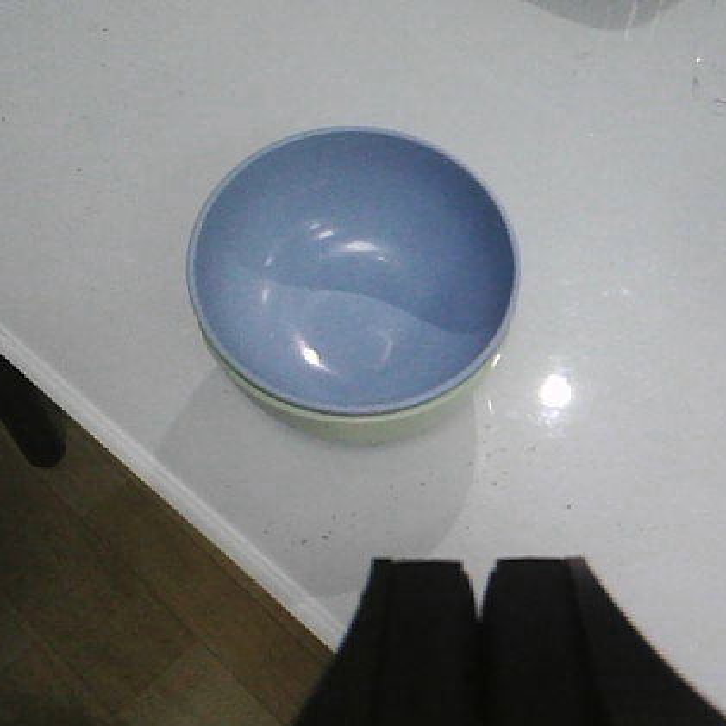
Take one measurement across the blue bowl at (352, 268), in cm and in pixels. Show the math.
Real size ≈ 13.3 cm
Opposite edges: (188, 277), (516, 268)
Size in the image = √((516 − 188)² + (277 − 268)²) = 328 px
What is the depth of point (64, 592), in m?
1.105
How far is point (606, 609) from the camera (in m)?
0.099
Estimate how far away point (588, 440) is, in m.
0.395
